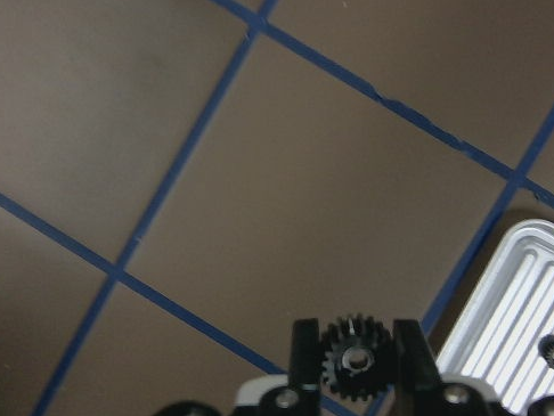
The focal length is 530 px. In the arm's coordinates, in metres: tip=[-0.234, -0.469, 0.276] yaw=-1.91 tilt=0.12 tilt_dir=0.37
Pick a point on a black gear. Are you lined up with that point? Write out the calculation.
Black gear: at (356, 342)
Spot straight below the gripper: (357, 357)
Gap right in the image ~ 0.001 m
Gap up in the image ~ 0.010 m
Image right, in the arm's axes = (cos(yaw), sin(yaw)) = (cos(-1.91), sin(-1.91)) = (-0.333, -0.943)
Image up, in the arm's axes = (-sin(yaw), cos(yaw)) = (0.943, -0.333)
Move = gap right * image right + gap up * image up = 0.001 * (-0.333, -0.943) + 0.010 * (0.943, -0.333) = (0.009, -0.004) m
Goal = tip + move = (-0.234, -0.469) + (0.009, -0.004) = (-0.225, -0.473) m
Distance to move = sqrt(0.009**2 + (-0.004)**2) = 0.010 m
Lined up (within 0.02 m)? 0.010 < 0.02, so yes
